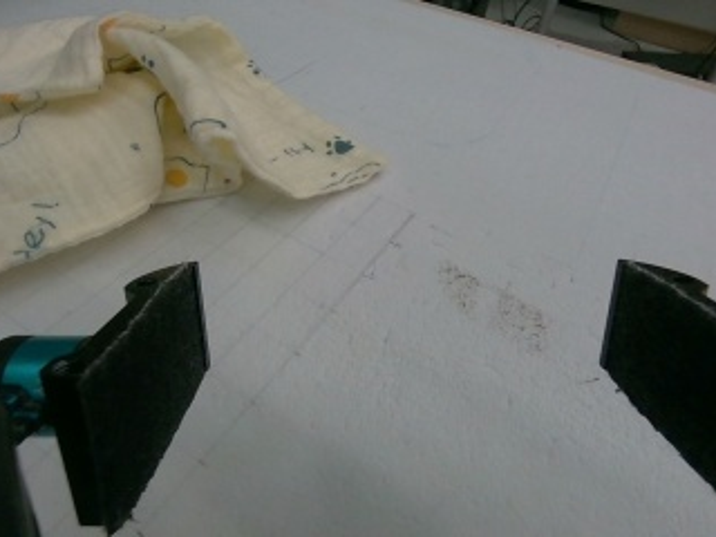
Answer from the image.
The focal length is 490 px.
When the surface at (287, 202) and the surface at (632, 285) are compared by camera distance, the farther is the surface at (287, 202).
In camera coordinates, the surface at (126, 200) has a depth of eight inches.
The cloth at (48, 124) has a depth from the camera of eight inches.
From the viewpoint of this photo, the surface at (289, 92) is twelve inches away.
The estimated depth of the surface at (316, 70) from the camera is thirteen inches.
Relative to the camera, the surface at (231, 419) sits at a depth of six inches.
